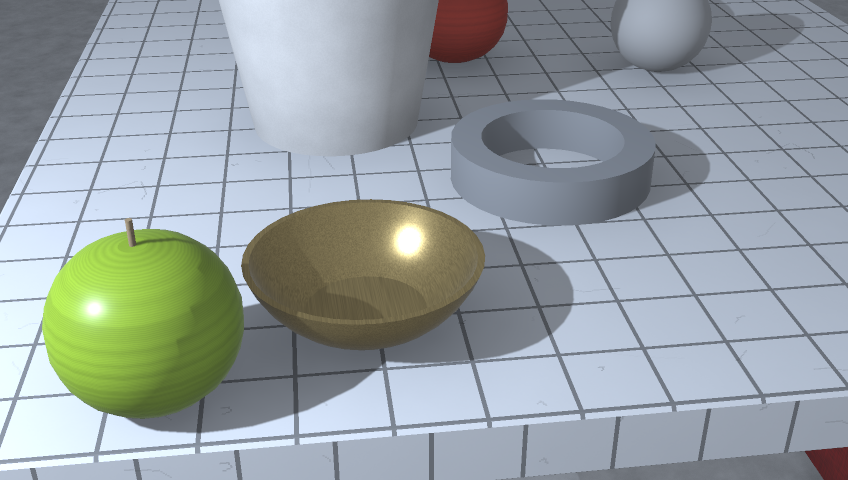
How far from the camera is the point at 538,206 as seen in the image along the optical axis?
1.609 feet

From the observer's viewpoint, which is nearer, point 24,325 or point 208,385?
point 208,385

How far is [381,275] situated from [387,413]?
90mm

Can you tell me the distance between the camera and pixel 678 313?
16.79 inches

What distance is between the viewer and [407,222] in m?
0.45

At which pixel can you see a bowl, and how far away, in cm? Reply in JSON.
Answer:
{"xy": [363, 271], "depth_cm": 44.7}

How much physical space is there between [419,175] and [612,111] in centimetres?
11.6

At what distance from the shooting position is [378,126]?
562mm

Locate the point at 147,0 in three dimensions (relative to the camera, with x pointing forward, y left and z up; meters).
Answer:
(0.835, 0.233, 0.202)

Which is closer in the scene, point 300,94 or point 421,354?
point 421,354

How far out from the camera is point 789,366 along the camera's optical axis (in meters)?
0.39

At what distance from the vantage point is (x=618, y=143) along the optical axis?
1.769ft

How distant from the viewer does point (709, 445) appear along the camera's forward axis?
384 mm

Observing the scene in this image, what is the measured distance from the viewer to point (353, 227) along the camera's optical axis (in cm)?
45.1

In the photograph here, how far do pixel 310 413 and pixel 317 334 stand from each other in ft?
0.10

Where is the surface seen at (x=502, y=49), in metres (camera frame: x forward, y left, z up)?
(0.725, -0.057, 0.139)

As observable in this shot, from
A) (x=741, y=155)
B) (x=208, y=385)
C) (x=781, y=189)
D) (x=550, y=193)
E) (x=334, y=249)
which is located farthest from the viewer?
(x=741, y=155)

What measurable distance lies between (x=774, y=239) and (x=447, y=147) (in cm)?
19.0
